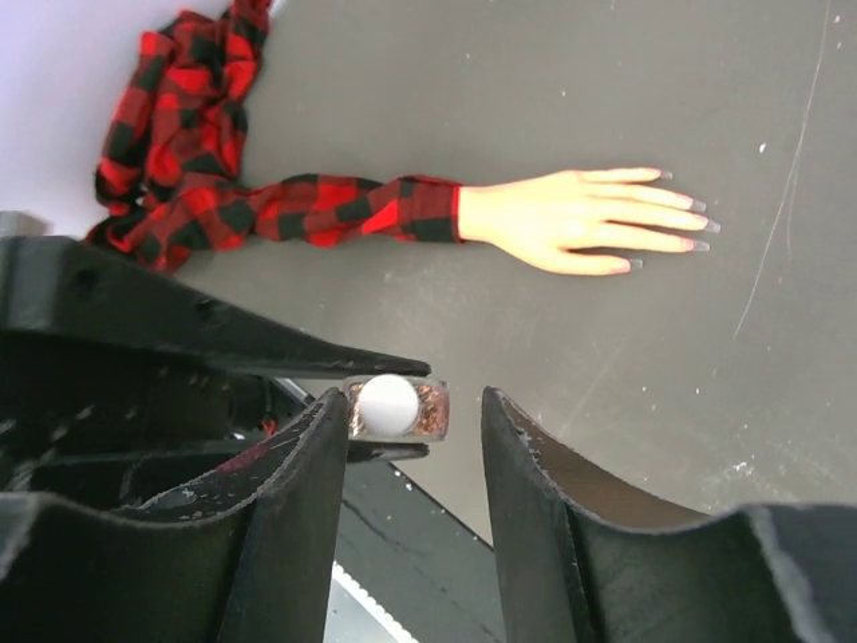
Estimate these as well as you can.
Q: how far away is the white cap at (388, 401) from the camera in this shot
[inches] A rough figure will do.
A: 6 inches
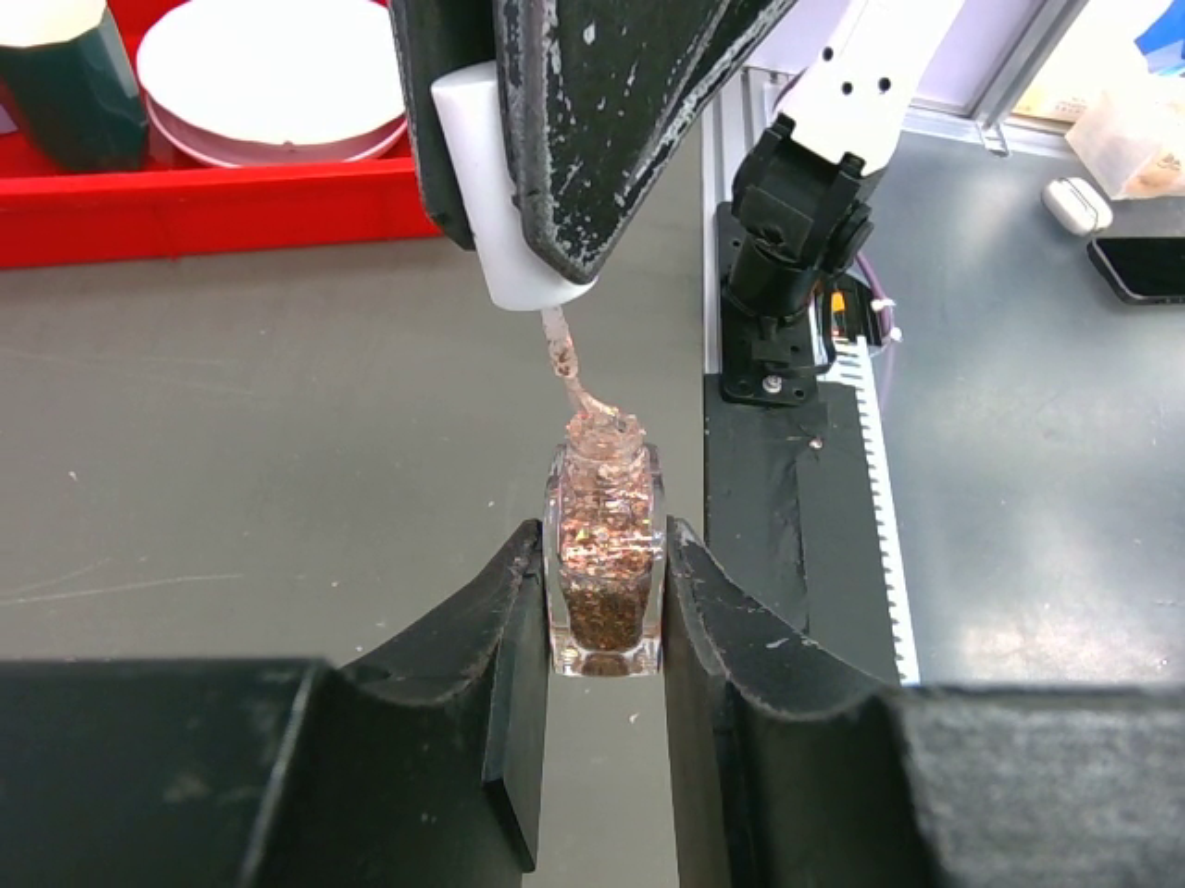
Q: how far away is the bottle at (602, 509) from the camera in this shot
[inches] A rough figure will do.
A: 5 inches
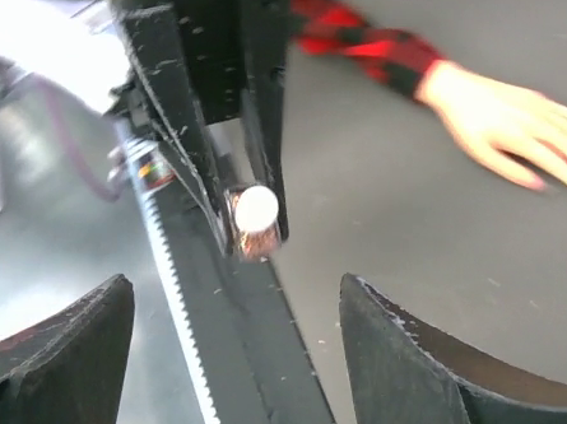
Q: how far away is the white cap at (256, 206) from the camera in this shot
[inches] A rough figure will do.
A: 8 inches
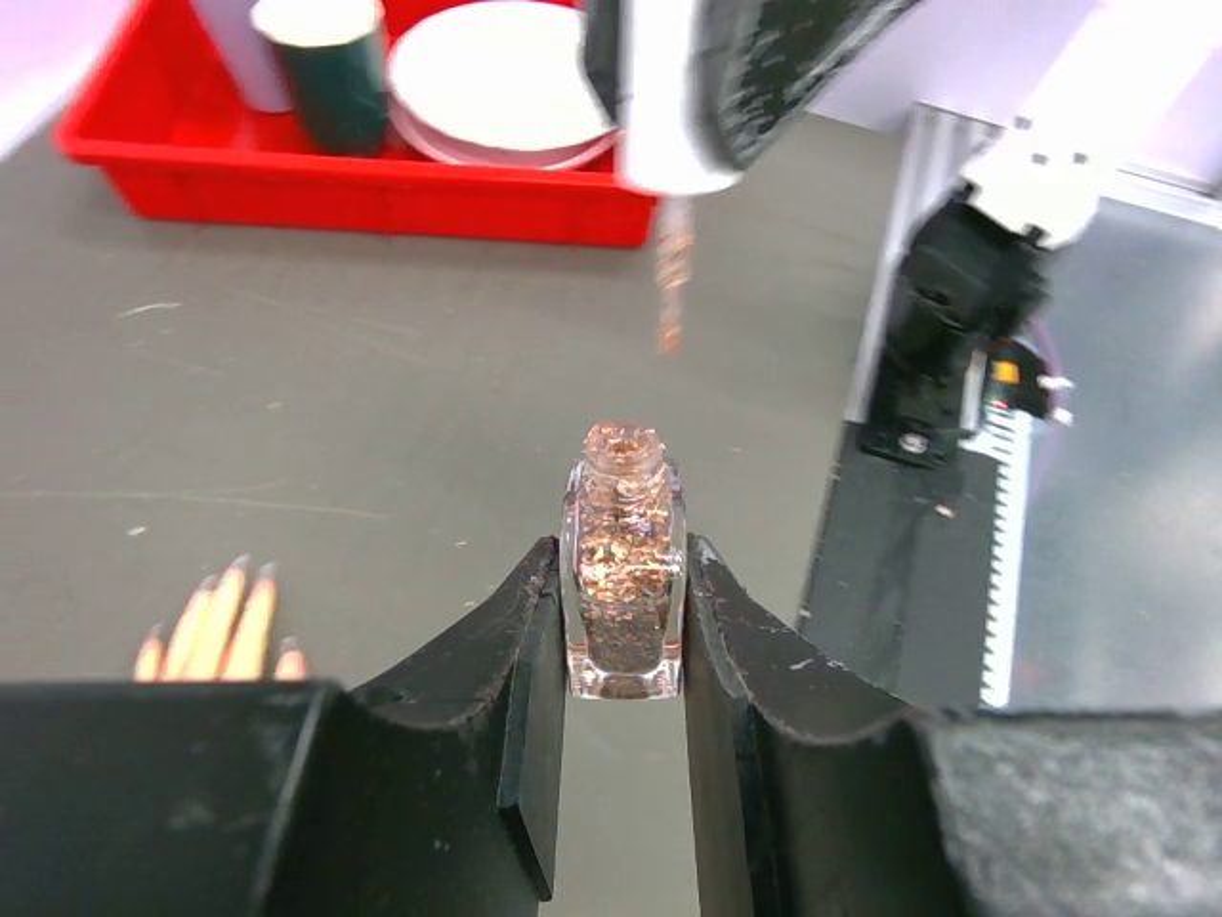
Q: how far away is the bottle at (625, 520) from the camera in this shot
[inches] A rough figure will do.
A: 5 inches
